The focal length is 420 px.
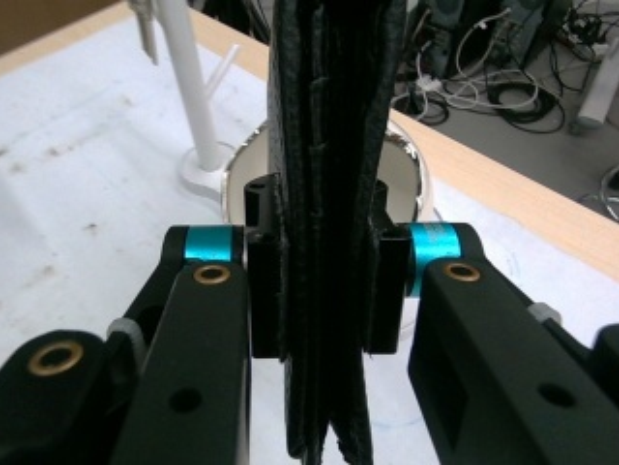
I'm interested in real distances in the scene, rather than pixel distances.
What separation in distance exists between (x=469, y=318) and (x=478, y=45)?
161.7 cm

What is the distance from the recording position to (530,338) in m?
0.064

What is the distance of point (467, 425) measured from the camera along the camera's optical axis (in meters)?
0.065

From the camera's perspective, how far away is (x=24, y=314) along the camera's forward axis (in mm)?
302

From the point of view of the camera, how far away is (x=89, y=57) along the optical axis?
1.669ft

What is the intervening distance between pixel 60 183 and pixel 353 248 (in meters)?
0.386

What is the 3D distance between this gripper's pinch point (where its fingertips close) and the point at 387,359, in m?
0.197

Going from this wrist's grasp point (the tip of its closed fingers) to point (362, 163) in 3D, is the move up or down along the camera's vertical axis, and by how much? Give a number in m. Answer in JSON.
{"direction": "up", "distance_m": 0.022}

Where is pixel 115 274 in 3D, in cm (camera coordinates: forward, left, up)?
(32.4, 15.6, -3.3)

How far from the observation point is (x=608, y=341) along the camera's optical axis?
65 mm

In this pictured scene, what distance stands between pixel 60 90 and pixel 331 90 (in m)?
0.506

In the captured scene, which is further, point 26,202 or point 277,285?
point 26,202

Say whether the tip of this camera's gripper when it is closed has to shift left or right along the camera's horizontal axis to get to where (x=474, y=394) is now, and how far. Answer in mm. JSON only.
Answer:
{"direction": "right", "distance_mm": 23}

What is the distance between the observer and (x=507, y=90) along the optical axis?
1.422 meters

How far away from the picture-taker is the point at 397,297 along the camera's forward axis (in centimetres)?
9.3

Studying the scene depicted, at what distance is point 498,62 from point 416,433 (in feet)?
5.057

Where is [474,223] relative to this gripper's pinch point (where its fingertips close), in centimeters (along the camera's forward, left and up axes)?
(24.4, -13.5, 1.6)

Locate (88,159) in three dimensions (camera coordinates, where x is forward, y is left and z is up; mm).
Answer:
(402, 221, 72)

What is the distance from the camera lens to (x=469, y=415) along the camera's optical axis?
0.064m

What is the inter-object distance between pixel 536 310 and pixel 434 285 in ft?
0.065

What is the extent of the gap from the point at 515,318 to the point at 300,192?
0.044 meters

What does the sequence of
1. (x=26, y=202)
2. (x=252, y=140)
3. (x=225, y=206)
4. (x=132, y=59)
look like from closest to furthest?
(x=225, y=206), (x=252, y=140), (x=26, y=202), (x=132, y=59)

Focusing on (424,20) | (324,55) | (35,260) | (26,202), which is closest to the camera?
(324,55)

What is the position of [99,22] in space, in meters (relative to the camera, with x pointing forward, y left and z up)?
(0.559, 0.292, 0.292)

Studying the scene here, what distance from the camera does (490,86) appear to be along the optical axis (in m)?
1.438

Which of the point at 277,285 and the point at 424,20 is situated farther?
the point at 424,20

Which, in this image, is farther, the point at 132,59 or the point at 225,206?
the point at 132,59
